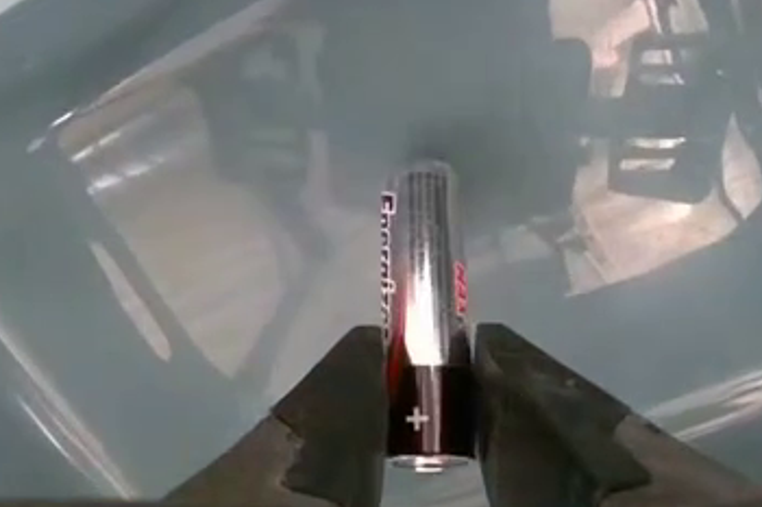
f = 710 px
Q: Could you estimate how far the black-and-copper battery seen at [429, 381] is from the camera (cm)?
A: I'd estimate 9.4 cm.
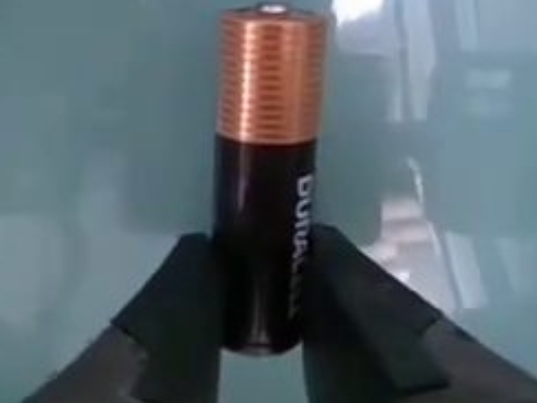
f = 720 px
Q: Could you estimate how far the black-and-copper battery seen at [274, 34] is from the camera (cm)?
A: I'd estimate 8.8 cm.
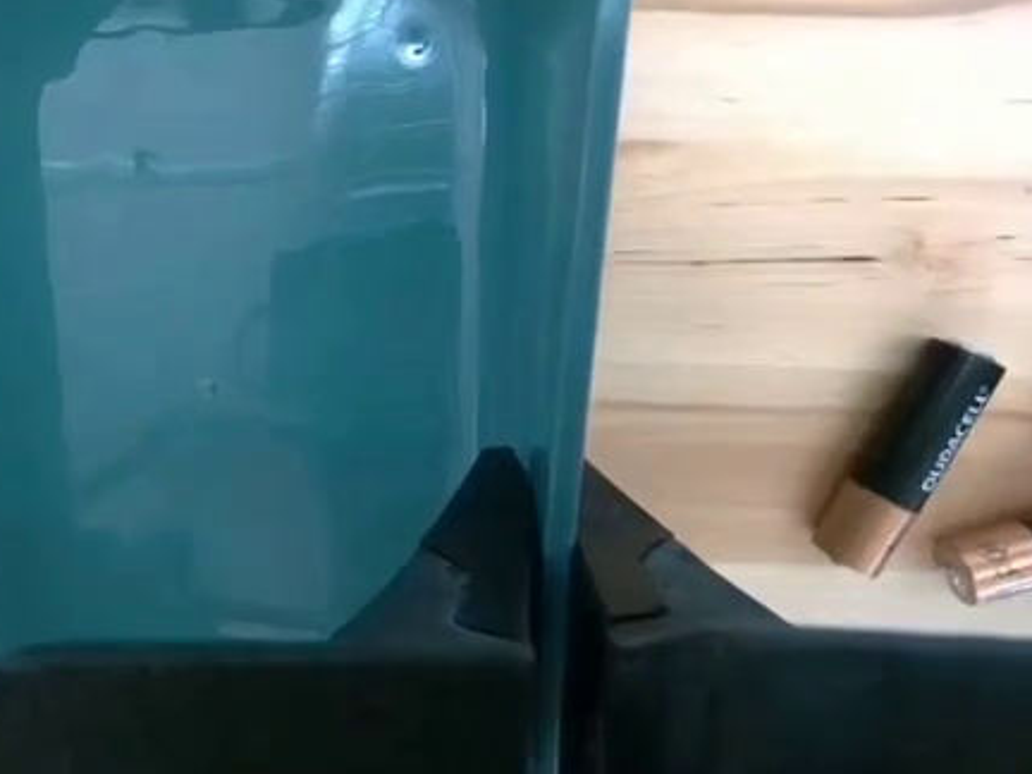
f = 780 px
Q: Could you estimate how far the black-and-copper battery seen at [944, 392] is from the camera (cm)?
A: I'd estimate 14.6 cm.
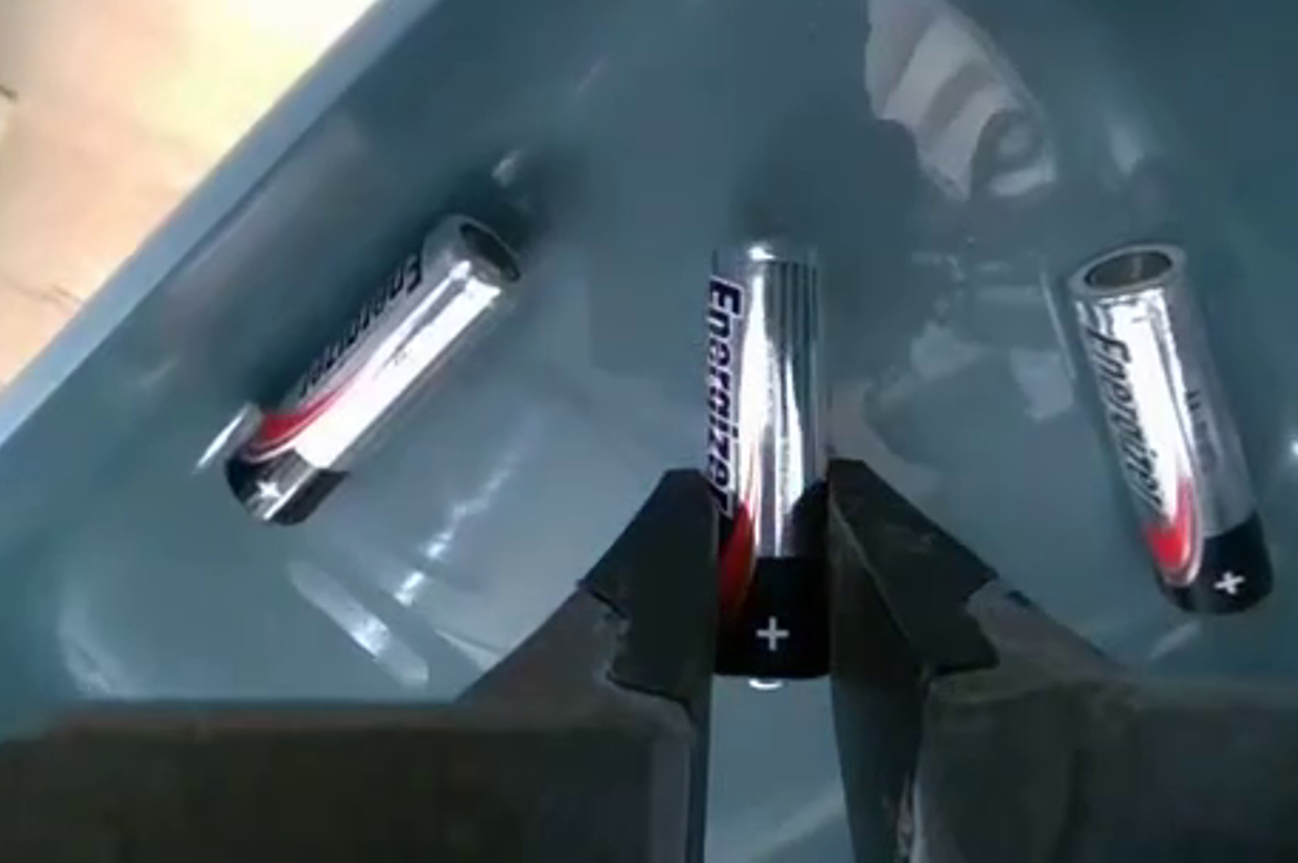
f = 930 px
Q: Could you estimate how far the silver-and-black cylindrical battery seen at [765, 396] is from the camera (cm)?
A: I'd estimate 9.7 cm.
